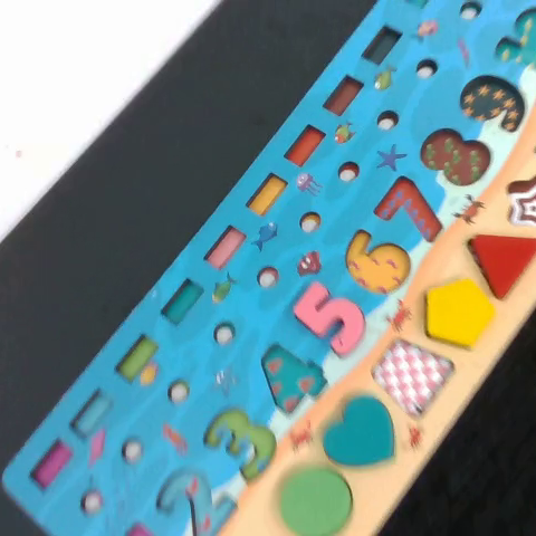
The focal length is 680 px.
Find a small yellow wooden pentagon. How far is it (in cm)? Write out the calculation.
Position in the image: (460, 309)
Opposite edges: (426, 313), (494, 313)
Size in the image = 494 − 426 = 68 px
Physical size ≈ 3.4 cm
Distance from the camera = focal length × physical size / size in the image = 680 × 3.4 / 68 = 34.0 cm
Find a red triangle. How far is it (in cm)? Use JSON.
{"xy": [503, 257], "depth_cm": 34.5}
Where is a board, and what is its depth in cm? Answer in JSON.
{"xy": [277, 391], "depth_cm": 34.6}
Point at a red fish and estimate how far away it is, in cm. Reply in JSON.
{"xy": [308, 265], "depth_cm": 36.7}
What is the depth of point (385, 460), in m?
0.326
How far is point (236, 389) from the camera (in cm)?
35.1
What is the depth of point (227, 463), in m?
0.337
